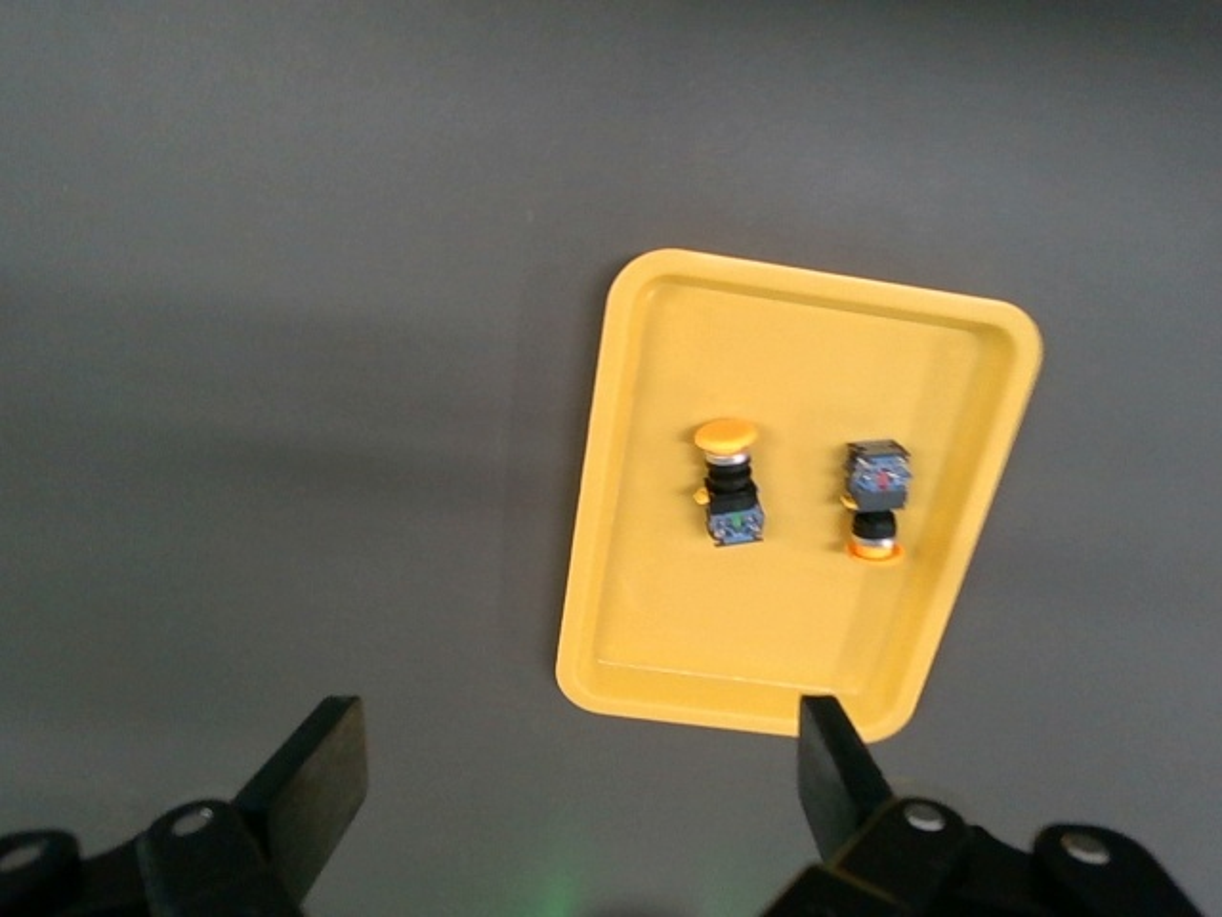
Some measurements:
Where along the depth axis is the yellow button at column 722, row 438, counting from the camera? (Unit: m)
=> 0.463m.
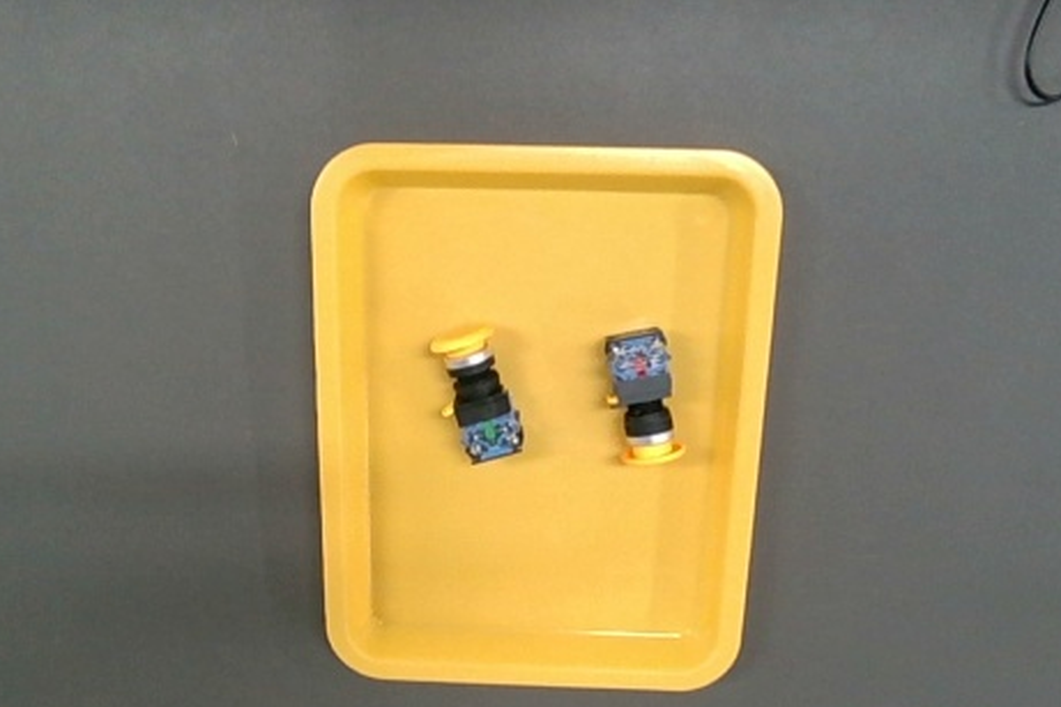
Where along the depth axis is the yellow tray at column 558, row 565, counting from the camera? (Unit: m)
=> 0.583m.
